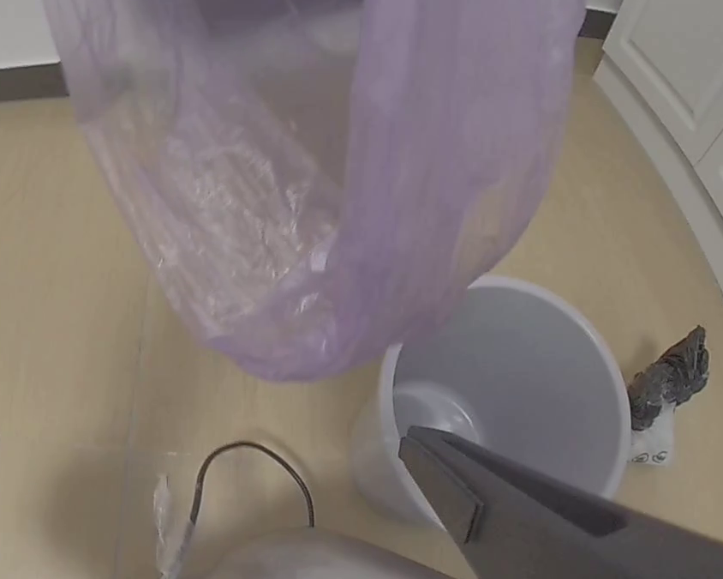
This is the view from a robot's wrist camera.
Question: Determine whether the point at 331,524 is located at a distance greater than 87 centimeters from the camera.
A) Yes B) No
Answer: B

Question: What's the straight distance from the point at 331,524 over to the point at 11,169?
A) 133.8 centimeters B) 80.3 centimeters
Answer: B

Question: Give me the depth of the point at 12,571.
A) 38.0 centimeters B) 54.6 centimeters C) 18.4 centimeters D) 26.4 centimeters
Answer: A

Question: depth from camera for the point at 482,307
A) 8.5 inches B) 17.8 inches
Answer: B

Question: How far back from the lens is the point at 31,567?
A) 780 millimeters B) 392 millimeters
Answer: B

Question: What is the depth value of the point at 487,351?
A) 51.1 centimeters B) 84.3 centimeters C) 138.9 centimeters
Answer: A

